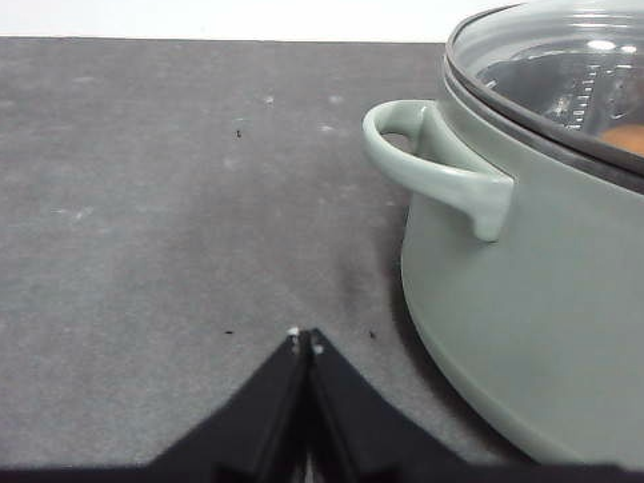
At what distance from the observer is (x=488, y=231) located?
8.43 inches

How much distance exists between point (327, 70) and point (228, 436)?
1.959 feet

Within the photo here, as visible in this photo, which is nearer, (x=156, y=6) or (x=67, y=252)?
(x=67, y=252)

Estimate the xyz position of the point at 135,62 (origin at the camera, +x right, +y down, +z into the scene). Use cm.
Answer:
(-20.1, -19.3, 64.3)

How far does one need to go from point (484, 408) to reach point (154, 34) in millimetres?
619

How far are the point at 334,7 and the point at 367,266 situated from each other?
461mm

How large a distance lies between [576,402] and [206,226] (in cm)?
24.8

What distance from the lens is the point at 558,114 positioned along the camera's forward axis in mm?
330

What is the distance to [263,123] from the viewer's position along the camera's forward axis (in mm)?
523

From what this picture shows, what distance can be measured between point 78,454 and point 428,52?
595mm

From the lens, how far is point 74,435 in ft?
0.83

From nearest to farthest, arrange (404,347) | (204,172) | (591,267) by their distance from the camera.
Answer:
1. (591,267)
2. (404,347)
3. (204,172)

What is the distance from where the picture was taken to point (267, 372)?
10.8 centimetres

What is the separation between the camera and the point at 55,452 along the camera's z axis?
0.803ft

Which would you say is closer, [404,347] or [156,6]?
[404,347]

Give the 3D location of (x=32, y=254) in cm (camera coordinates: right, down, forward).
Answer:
(-17.0, 0.7, 35.3)

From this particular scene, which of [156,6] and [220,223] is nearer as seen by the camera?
[220,223]

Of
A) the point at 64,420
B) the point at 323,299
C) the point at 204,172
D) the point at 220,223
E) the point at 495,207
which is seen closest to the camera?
the point at 495,207

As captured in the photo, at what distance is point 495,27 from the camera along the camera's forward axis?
30.2 centimetres

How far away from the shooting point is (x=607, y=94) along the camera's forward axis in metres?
0.34

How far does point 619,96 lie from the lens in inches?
13.21

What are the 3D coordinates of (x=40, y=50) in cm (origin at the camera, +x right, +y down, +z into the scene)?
(-31.4, -21.4, 66.6)

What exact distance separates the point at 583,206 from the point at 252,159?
1.038ft
